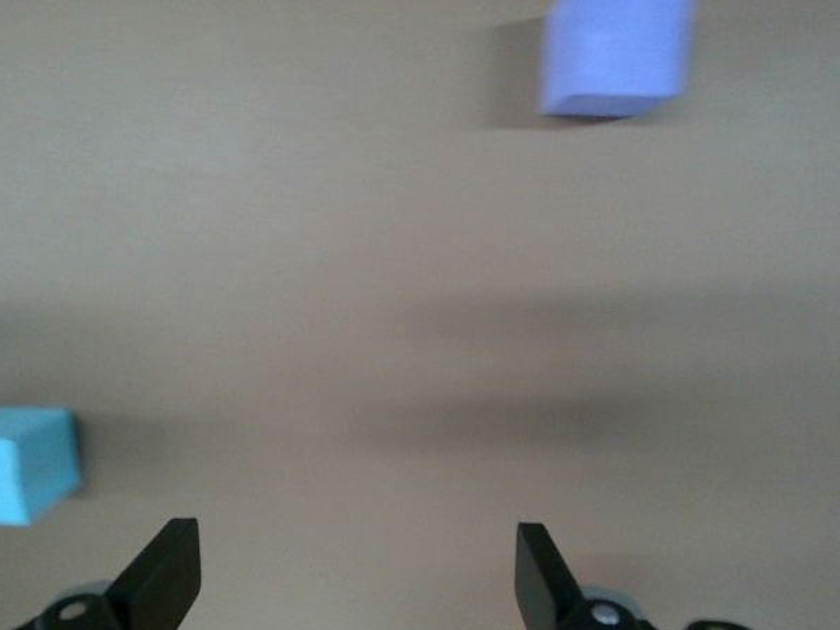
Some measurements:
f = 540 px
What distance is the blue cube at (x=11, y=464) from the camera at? around 0.350 m
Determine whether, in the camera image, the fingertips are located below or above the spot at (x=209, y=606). above
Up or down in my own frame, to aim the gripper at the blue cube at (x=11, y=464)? down
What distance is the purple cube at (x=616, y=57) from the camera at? around 0.291 m
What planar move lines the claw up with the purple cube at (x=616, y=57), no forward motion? right by 0.131 m, then up by 0.195 m
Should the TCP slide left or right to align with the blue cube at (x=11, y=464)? left
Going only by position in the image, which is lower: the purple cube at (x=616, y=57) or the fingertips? the fingertips
